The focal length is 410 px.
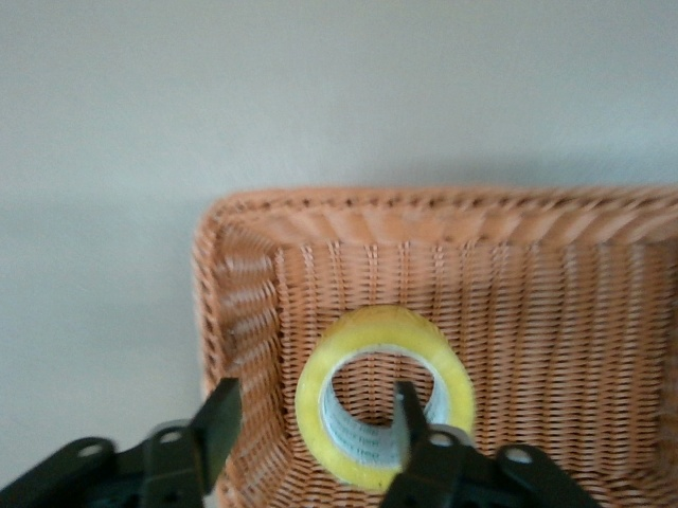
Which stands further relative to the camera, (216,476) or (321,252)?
(321,252)

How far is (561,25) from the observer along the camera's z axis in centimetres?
26.0

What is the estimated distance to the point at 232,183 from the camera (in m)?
0.298

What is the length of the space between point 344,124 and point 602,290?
21.1 centimetres

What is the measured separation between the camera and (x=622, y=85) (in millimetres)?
263

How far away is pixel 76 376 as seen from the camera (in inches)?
13.31

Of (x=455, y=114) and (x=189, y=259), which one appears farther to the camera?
(x=189, y=259)

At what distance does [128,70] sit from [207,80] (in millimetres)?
59

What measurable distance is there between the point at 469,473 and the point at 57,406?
0.370m

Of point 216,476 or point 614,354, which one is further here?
point 614,354

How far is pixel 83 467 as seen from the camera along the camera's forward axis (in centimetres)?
9.8

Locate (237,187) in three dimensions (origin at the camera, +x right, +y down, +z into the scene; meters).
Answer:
(-0.076, -0.051, 0.298)

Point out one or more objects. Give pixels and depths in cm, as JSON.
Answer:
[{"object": "basket wall", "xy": [249, 316], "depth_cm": 27.9}]

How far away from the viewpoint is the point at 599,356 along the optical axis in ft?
0.946

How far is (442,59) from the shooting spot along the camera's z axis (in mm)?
270

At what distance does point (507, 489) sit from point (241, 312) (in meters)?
0.204

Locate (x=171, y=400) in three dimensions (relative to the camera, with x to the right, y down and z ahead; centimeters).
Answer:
(-14.0, 11.6, 33.4)

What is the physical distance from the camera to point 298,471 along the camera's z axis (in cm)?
31.6
